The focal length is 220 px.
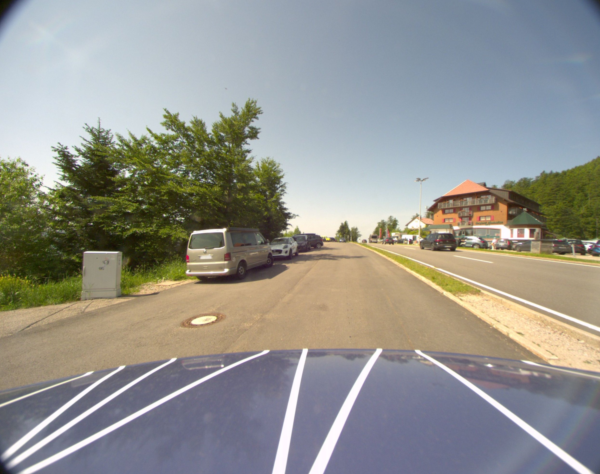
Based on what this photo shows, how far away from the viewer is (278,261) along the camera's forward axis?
14.8 metres

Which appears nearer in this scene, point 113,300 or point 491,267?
point 113,300

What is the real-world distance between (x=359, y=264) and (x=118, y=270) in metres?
10.0

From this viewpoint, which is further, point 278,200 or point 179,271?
point 278,200

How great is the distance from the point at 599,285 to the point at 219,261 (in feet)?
38.4

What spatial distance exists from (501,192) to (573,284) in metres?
69.7

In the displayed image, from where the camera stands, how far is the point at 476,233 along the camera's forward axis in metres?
61.3

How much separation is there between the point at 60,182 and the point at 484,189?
78.5m

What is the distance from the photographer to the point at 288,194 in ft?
74.7

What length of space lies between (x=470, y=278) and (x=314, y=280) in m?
5.60

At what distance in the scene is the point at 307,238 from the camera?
76.9 feet

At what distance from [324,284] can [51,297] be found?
25.1ft

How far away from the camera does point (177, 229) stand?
453 inches

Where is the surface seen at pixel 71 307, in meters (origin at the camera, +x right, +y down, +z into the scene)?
(-6.15, 1.92, 6.05)

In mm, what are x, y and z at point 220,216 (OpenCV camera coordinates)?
(-4361, -1136, 12234)

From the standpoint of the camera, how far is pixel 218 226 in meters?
13.3

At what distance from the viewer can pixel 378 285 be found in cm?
708

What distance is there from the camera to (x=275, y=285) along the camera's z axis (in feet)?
25.3

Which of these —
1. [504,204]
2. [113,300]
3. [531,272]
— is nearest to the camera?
[113,300]

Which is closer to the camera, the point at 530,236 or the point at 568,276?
the point at 568,276

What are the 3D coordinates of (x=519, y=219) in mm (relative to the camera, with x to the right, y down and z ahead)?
(54267, -4320, 52796)

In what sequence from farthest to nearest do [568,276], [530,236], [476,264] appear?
[530,236], [476,264], [568,276]

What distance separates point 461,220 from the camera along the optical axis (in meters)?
62.7
